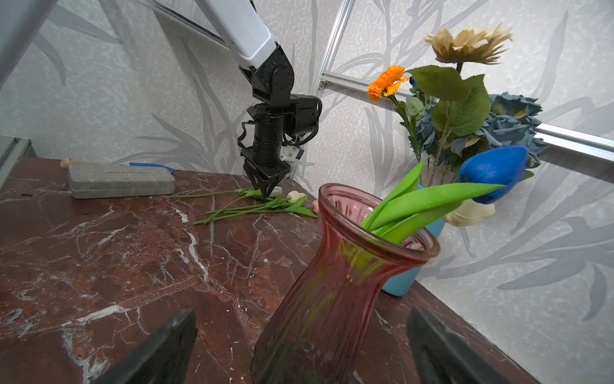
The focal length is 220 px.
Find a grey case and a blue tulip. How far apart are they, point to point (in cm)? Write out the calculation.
Grey case: at (94, 180), depth ≈ 38.1 cm
Blue tulip: at (495, 167), depth ≈ 15.4 cm
Gap across the image ≈ 50.1 cm
Depth gap = 38.1 − 15.4 = 22.7 cm
Straight-line distance = √(gap across the image² + depth gap²) = √(50.1² + 22.7²) = 55.0 cm
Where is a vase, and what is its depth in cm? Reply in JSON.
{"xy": [310, 341], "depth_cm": 18.2}
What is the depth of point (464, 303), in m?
0.52
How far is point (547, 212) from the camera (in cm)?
43.0
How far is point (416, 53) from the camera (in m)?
0.61
